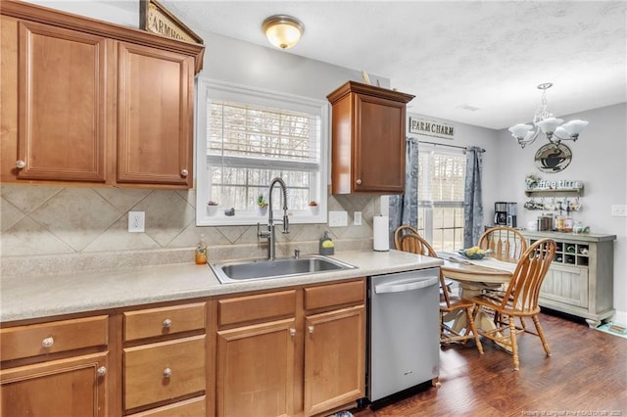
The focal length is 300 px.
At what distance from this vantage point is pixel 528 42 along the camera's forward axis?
217cm

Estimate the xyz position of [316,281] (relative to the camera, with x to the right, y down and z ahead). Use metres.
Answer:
(0.02, 0.41, 1.68)

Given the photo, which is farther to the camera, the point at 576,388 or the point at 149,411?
the point at 576,388

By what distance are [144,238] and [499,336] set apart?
3.13 metres

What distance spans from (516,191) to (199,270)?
14.8 feet

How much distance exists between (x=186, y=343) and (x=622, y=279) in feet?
14.9

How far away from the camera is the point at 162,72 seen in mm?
1628

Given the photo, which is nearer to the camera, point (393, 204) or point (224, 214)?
point (224, 214)

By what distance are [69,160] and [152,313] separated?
0.85 m

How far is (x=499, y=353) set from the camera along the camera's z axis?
2605 mm

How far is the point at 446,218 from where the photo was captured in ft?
13.8

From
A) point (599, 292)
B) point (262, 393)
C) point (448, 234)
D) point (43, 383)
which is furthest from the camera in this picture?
point (448, 234)

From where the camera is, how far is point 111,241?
179 cm

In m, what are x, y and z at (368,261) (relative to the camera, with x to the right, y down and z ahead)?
(0.38, 0.37, 2.07)

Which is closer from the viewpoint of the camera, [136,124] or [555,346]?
[136,124]

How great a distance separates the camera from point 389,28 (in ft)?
6.64

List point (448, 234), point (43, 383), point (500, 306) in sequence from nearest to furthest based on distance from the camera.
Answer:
point (43, 383), point (500, 306), point (448, 234)

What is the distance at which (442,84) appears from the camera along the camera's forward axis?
2.96m

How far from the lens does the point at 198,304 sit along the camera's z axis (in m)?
1.41

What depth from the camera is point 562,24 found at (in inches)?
77.2

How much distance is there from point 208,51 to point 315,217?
142cm

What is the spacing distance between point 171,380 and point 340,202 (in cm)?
169

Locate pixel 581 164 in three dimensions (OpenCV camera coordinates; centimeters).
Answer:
(330, -54, 370)
